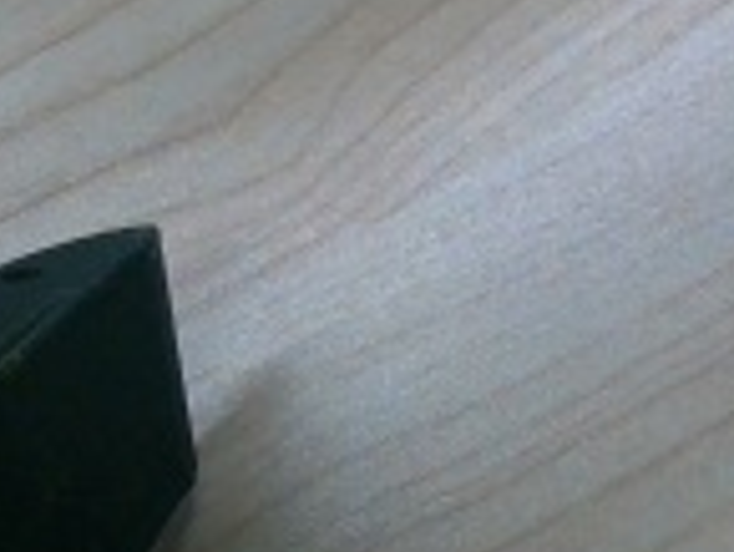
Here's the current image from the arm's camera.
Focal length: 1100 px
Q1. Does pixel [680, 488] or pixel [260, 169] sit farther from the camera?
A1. pixel [260, 169]

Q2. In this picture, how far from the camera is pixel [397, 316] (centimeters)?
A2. 11.1

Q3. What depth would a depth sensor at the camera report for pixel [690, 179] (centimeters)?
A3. 11.2

